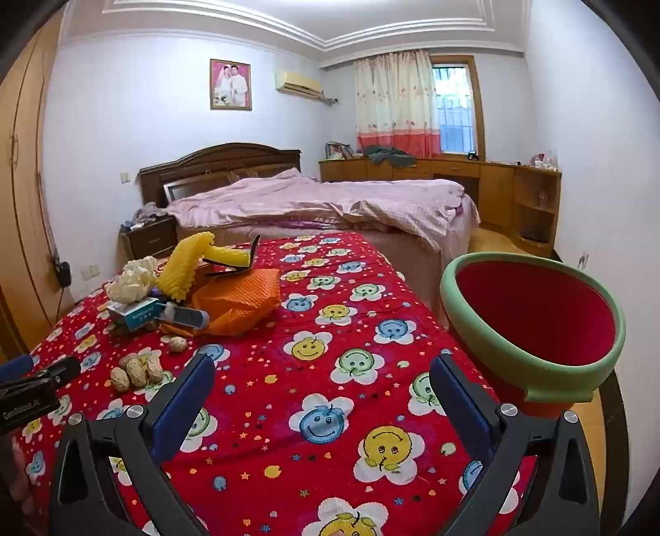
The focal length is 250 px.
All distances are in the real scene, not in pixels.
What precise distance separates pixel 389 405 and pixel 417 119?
366.1 cm

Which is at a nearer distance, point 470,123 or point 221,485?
point 221,485

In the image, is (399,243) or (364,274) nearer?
(364,274)

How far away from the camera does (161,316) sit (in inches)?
8.79

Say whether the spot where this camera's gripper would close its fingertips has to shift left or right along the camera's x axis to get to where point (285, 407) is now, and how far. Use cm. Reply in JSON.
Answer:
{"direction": "left", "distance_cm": 2.5}

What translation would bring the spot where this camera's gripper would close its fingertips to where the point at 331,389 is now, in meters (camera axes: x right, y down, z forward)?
(0.004, 0.034, 0.029)

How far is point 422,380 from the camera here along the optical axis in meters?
0.15

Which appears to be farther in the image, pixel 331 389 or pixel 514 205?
pixel 514 205

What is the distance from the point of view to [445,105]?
259.4cm

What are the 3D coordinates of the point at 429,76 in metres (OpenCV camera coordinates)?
(1.399, -2.744, 2.346)

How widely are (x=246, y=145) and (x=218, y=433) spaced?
9.585 feet

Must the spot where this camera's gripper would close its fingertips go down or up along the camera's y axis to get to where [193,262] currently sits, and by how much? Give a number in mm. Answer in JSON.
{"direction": "up", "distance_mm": 57}

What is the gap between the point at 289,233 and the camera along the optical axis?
42.89 inches

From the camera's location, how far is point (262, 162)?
2.68m

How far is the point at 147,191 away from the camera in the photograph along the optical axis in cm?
171.6

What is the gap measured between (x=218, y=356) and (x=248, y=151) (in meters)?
2.84

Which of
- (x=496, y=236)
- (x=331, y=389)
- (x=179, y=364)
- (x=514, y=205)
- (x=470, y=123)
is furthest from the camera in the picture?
(x=470, y=123)

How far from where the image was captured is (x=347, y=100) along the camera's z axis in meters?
3.24

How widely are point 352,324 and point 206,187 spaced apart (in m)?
2.42

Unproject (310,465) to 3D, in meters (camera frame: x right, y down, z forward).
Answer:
(-0.007, 0.096, 0.109)

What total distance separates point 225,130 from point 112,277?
1.84m

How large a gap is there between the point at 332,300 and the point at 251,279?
0.09 meters

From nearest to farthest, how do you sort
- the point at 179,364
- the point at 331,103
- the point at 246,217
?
the point at 179,364, the point at 246,217, the point at 331,103

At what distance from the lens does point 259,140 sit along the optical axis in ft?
8.59

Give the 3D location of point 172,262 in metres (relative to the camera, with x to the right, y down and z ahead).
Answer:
(-0.177, -0.023, 0.262)

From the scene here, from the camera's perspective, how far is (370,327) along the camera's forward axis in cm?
21.9

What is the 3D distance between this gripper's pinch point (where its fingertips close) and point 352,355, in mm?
65
